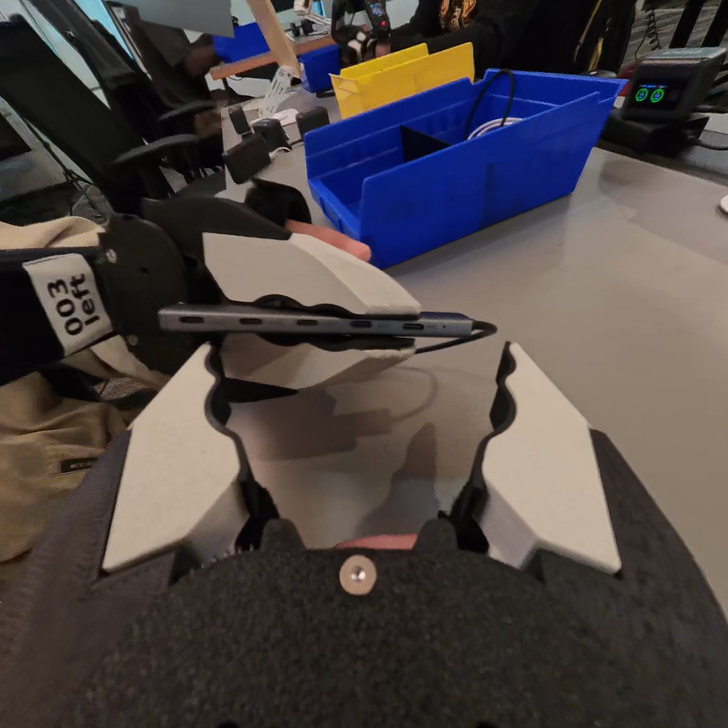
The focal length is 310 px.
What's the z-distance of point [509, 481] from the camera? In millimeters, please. 68 mm.
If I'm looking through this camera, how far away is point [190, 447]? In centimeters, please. 7.7 cm.
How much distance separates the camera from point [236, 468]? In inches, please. 2.8 in.
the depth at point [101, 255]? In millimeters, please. 143 mm.
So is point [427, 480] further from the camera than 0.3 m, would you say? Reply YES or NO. NO.
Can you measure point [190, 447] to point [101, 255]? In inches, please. 5.0 in.
